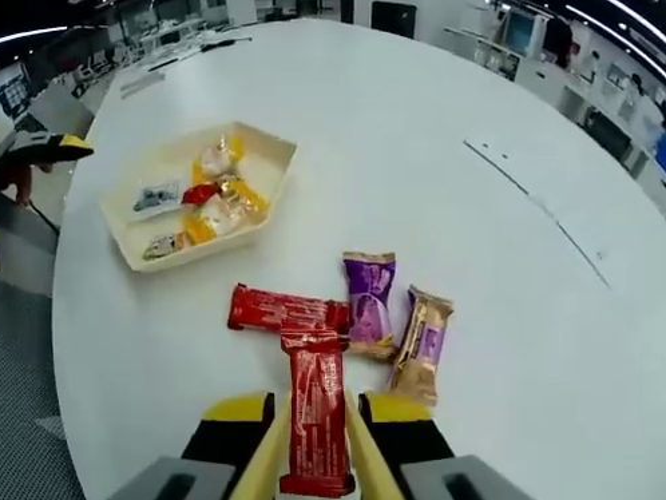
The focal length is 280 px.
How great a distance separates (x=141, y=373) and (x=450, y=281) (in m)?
0.26

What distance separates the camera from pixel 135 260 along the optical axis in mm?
205

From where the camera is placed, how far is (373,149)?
33.4 cm

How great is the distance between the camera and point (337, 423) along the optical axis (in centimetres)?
11.0

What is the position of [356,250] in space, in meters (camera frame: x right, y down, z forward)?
(0.020, 0.000, 0.239)

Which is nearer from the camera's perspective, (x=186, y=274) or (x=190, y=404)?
(x=190, y=404)

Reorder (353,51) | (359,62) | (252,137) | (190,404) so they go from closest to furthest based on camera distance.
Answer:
(190,404), (252,137), (359,62), (353,51)

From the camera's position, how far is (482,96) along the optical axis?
51.2 cm

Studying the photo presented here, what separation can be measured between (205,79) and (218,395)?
687 millimetres

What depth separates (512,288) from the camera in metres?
0.22

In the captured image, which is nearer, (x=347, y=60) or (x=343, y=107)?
(x=343, y=107)

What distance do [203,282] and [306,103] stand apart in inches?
13.43

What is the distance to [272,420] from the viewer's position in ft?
0.26

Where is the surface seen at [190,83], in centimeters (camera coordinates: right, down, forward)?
(-34.0, -41.8, 54.0)

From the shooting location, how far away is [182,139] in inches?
11.83

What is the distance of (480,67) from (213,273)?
1.03 meters

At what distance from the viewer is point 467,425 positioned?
152mm

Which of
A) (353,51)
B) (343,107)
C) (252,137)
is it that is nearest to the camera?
(252,137)

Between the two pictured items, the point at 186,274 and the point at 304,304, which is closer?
the point at 304,304

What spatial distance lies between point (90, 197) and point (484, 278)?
1.650 ft

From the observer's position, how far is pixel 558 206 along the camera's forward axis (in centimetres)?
29.6

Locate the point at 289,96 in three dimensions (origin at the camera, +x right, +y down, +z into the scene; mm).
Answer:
(-72, -269, 437)

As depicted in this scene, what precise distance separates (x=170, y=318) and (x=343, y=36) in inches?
42.93
